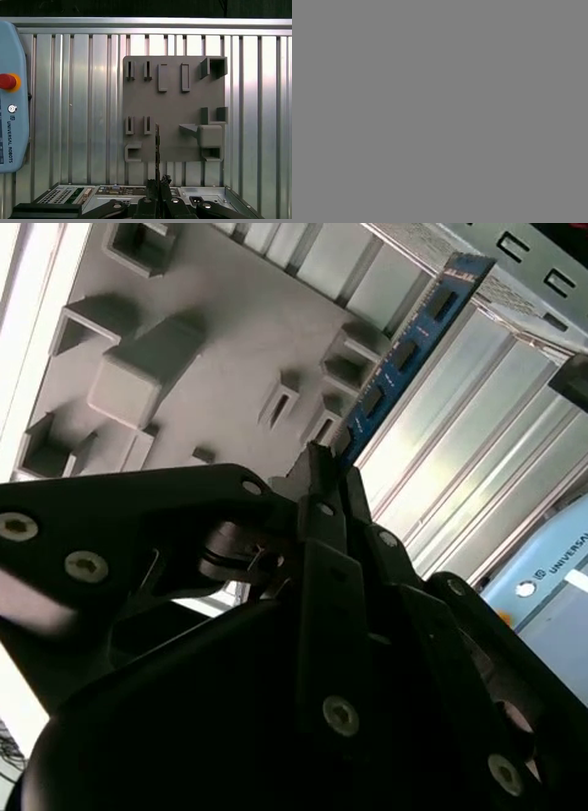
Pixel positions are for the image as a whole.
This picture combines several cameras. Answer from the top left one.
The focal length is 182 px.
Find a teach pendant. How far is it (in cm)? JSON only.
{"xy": [11, 101], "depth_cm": 33.9}
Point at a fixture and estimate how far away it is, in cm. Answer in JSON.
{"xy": [176, 101], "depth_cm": 36.8}
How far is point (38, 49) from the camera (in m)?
0.38
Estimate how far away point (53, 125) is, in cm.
37.5
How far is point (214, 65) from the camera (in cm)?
36.5
